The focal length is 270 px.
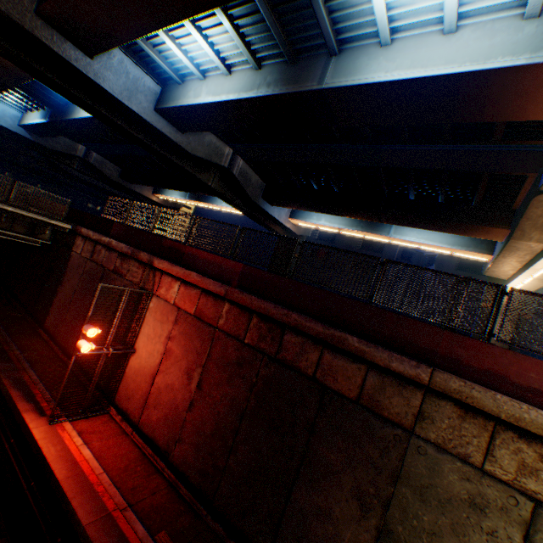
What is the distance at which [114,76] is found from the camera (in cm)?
1335

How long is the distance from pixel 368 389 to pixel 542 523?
3.29 meters

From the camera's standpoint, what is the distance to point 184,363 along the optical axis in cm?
950

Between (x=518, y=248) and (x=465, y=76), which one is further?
(x=518, y=248)

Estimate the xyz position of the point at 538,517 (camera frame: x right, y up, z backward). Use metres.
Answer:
(4.58, -4.23, -4.66)

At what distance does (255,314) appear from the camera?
838 centimetres

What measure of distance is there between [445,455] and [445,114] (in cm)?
968

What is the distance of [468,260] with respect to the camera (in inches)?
1329

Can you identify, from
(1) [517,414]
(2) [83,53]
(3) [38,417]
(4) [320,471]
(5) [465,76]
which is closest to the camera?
(1) [517,414]

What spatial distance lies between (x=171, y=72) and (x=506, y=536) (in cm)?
1945

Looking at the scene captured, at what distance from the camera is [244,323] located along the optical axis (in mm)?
8516

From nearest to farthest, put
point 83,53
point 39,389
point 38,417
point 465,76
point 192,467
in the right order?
point 465,76 < point 192,467 < point 38,417 < point 39,389 < point 83,53

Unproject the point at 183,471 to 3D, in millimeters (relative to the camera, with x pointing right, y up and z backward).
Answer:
(-2769, -6301, -8562)

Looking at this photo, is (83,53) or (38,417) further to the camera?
(83,53)

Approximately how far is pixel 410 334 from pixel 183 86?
15.7m

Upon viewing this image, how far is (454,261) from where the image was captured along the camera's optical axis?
3406 centimetres

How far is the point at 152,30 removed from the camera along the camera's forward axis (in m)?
9.59

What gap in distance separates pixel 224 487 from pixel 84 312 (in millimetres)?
10754

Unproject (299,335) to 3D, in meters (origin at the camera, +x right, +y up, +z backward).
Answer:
(0.76, -1.78, -7.52)

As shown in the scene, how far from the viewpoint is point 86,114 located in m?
20.3

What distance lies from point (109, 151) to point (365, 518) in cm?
4168

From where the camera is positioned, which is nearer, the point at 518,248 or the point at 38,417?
the point at 38,417

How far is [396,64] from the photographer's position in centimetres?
831
